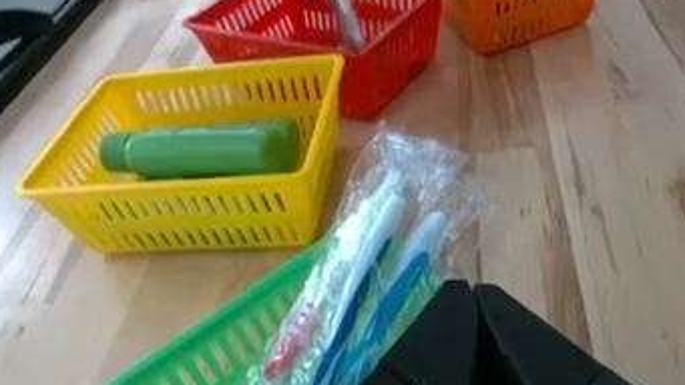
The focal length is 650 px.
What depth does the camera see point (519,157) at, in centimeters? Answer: 36.8
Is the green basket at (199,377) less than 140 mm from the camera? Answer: no
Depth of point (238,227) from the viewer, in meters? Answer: 0.335
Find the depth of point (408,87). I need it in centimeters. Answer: 45.0
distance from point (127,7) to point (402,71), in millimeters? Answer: 355
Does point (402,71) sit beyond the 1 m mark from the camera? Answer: no
